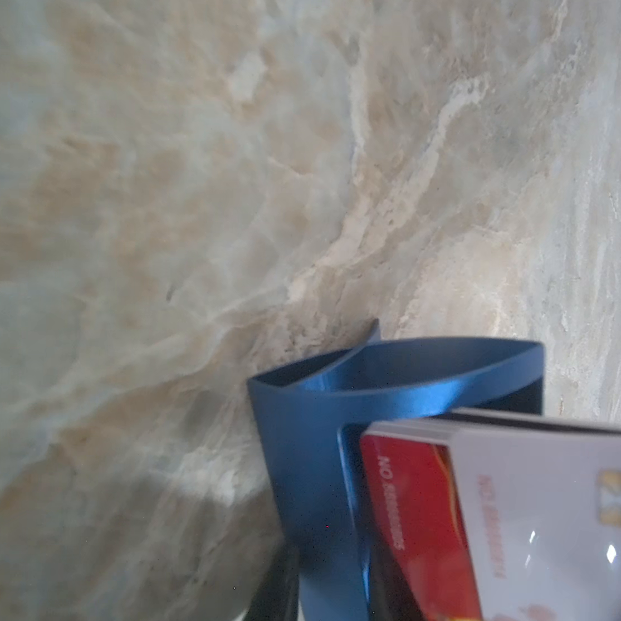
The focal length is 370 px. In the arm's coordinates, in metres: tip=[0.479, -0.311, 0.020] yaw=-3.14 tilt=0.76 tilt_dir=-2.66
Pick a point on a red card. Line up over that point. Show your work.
Red card: at (411, 513)
Spot straight below the gripper: (328, 562)
Gap right in the picture ≈ 0.005 m
Gap up in the picture ≈ 0.020 m
Picture right, in the arm's axes = (cos(yaw), sin(yaw)) = (cos(-3.14), sin(-3.14)) = (-1.000, -0.002)
Picture up, in the arm's axes = (-sin(yaw), cos(yaw)) = (0.002, -1.000)
Move = gap right * picture right + gap up * picture up = 0.005 * (-1.000, -0.002) + 0.020 * (0.002, -1.000) = (-0.005, -0.020) m
Goal = tip + move = (0.479, -0.311) + (-0.005, -0.020) = (0.474, -0.331) m
Length of the move = sqrt((-0.005)^2 + (-0.020)^2) = 0.021 m
Lined up to begin with (within 0.02 m)? 0.021 >= 0.02, so no
